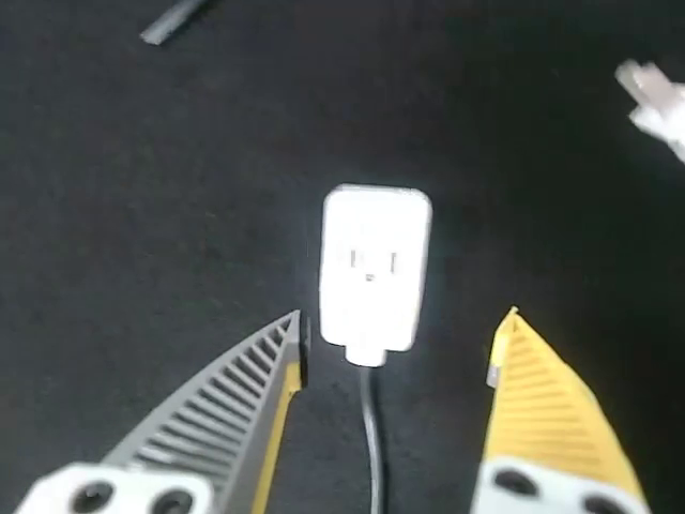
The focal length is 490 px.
[request] Point (x=185, y=31) — depth? Round it.
[reply] 17 centimetres
[request] From the camera, how far is point (x=531, y=244)? Round it.
[reply] 16 centimetres
[request] Depth of point (x=324, y=184) from the viewer? Round it.
[reply] 17 centimetres
[request] how far away is point (x=373, y=100) from point (x=324, y=184)
Round it.
[reply] 3 centimetres
[request] For this image, determine the depth of point (x=382, y=88). Round it.
[reply] 16 centimetres
[request] Point (x=382, y=88) to point (x=531, y=244), how far? Round it.
[reply] 7 centimetres
[request] Where along the depth axis is point (x=666, y=187), counting from the camera? Round it.
[reply] 15 centimetres
